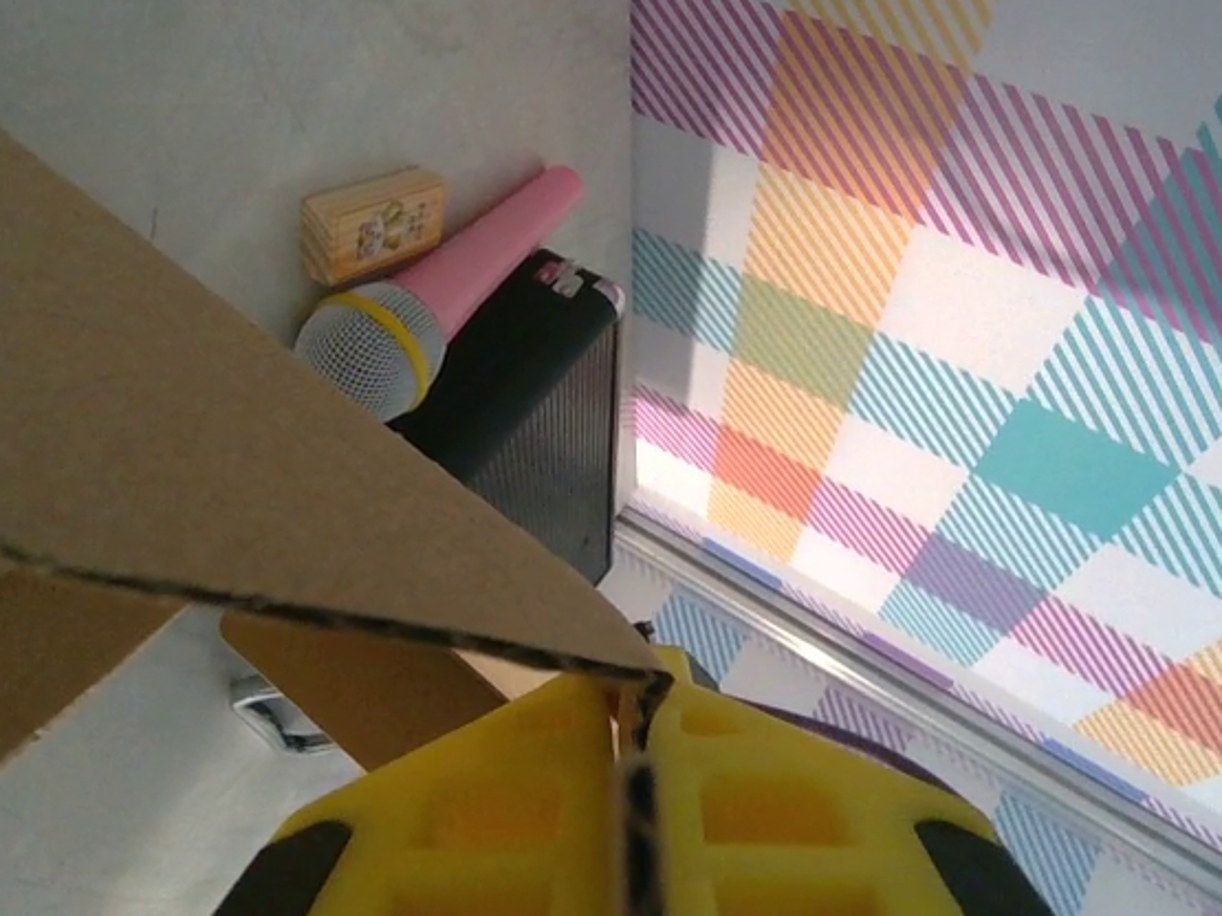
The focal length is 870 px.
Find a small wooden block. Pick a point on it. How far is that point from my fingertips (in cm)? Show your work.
Where the fingertips would meet: pixel (631, 728), depth ≈ 9.3 cm
Small wooden block: pixel (373, 227), depth ≈ 31.5 cm
Ahead = object depth − fingertip depth = 31.5 − 9.3 = 22.2 cm
Right of the fingertips ≈ -9.2 cm
Down from the fingertips ≈ -9.8 cm
Distance = √(ahead² + right² + down²) = √(22.2² + (-9.2)² + (-9.8)²) = 26.0 cm
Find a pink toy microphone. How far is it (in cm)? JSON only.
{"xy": [450, 300], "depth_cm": 34.4}
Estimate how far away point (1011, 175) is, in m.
0.39
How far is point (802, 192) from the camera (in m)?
0.46
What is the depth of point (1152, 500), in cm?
48.0
